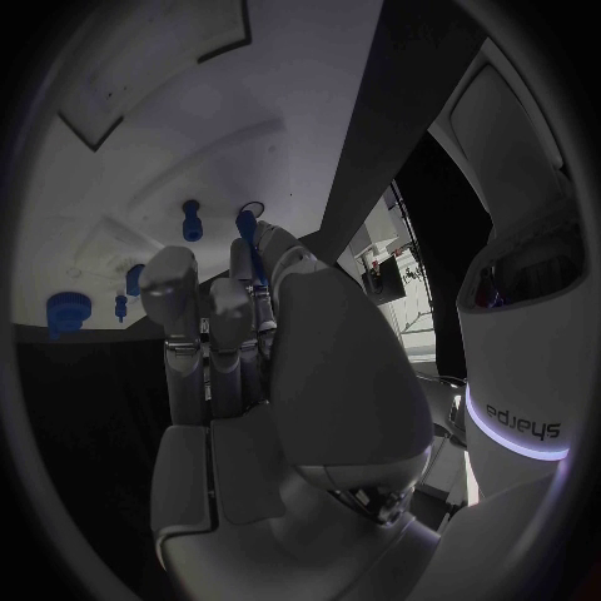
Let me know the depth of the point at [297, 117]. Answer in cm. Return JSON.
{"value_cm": 7.8}

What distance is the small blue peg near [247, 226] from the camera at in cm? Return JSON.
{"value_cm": 12.6}

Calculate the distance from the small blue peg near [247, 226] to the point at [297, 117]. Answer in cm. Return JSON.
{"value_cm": 7.4}

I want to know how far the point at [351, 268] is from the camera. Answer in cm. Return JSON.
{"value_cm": 158.9}

